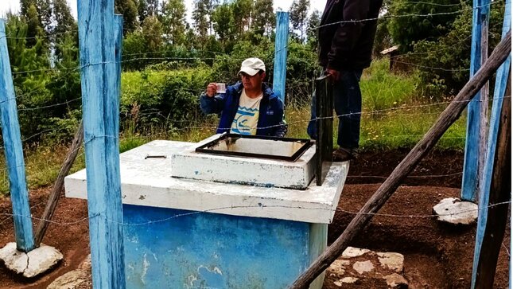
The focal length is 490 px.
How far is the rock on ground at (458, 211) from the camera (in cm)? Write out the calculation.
Opposite edges: (432, 207), (477, 216)
Actual span: about 37.3 cm
Span in pixels = sqrt((477 - 432)^2 + (216 - 207)^2) = 46 px
Depth = focal length * actual span / span in pixels = 490 * 37.3 / 46 = 397.3 cm
